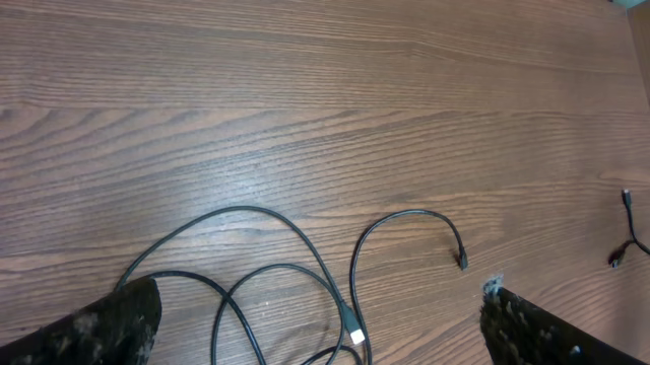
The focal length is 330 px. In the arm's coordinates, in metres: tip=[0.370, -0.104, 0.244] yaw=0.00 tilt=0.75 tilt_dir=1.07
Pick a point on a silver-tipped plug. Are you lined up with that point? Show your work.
Silver-tipped plug: pixel (354, 336)
Spot straight below the gripper: (219, 260)
Gap right in the image ≈ 0.149 m
Gap up in the image ≈ -0.083 m
Image right, in the arm's axes = (cos(yaw), sin(yaw)) = (cos(0.00), sin(0.00)) = (1.000, 0.000)
Image up, in the arm's axes = (-sin(yaw), cos(yaw)) = (0.000, 1.000)
Move = gap right × image right + gap up × image up = 0.149 × (1.000, 0.000) + (-0.083) × (0.000, 1.000) = (0.149, -0.083) m
Target = tip + move = (0.370, -0.104) + (0.149, -0.083) = (0.519, -0.187) m
Length of the move = √(0.149² + (-0.083)²) = 0.171 m
Lined up (within 0.02 m)? 0.171 ≥ 0.02, so no
